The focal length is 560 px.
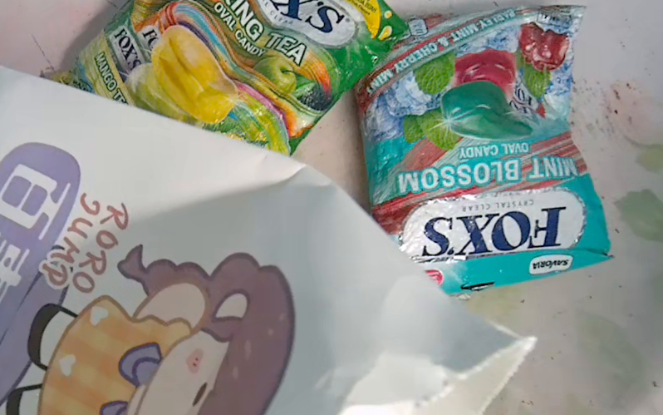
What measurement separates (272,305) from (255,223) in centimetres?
2.0

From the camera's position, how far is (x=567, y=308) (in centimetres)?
37.7

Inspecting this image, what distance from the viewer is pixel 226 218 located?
0.403ft

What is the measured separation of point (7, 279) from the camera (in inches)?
4.64

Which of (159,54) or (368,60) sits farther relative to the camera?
(368,60)

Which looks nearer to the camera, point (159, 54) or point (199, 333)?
point (199, 333)

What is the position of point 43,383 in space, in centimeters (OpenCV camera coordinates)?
(-6.1, 3.5, 10.7)

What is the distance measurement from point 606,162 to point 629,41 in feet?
0.249

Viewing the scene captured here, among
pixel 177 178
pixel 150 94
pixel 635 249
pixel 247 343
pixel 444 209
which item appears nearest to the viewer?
pixel 247 343

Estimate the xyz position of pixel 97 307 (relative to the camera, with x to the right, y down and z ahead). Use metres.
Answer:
(-0.051, 0.020, 0.114)

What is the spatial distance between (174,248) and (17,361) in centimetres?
4.3

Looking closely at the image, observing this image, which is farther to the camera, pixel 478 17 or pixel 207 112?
pixel 478 17

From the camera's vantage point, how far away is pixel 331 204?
0.399ft

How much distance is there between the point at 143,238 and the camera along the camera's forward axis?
0.122 m

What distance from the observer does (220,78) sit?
0.961 ft

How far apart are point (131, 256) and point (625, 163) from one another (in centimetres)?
36.3

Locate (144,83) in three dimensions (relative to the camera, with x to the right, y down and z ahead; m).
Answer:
(-0.095, -0.059, 0.285)

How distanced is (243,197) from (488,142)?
228mm

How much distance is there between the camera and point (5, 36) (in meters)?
0.303

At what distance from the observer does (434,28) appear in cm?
35.0

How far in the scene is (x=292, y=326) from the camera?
0.105m

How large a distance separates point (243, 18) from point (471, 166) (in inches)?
5.36

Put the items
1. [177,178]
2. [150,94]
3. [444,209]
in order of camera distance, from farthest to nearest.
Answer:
[444,209], [150,94], [177,178]
